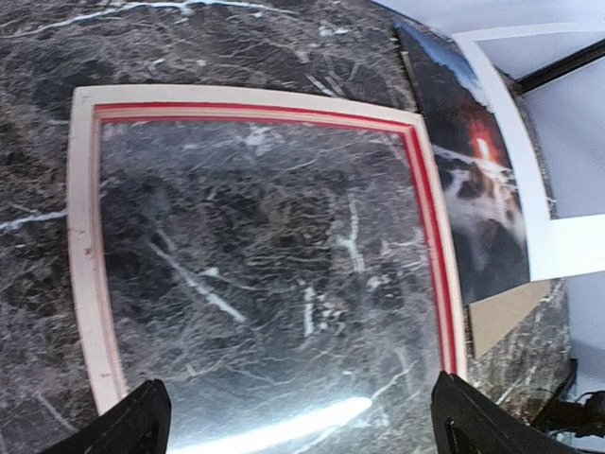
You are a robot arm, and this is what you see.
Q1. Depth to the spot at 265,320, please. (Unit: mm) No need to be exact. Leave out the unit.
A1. 231

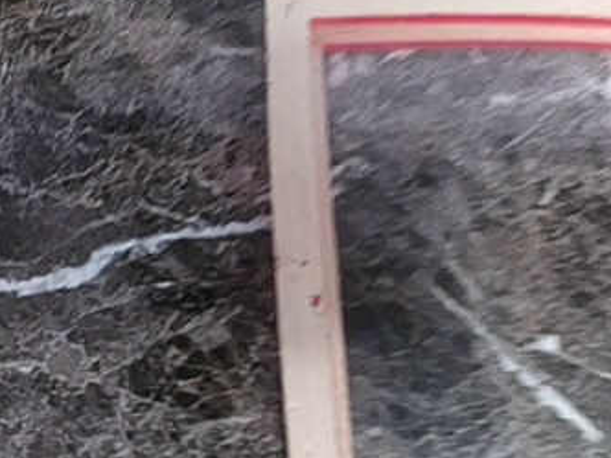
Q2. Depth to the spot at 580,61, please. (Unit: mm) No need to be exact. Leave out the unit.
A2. 233

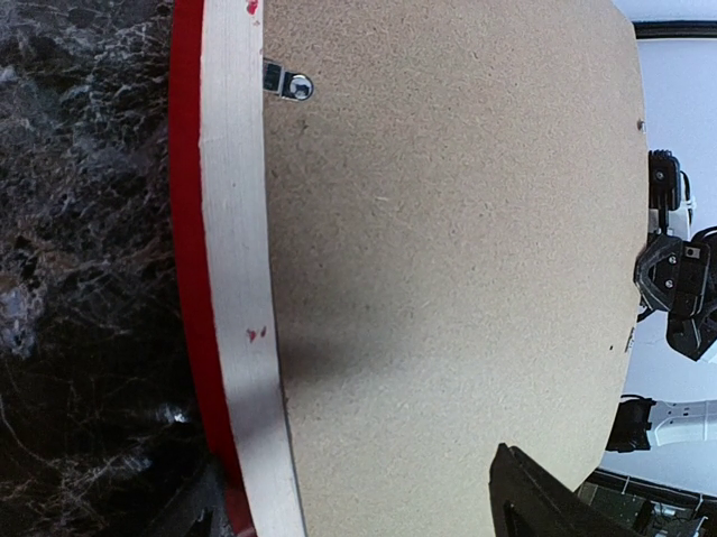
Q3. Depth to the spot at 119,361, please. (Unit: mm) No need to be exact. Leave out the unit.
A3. 79

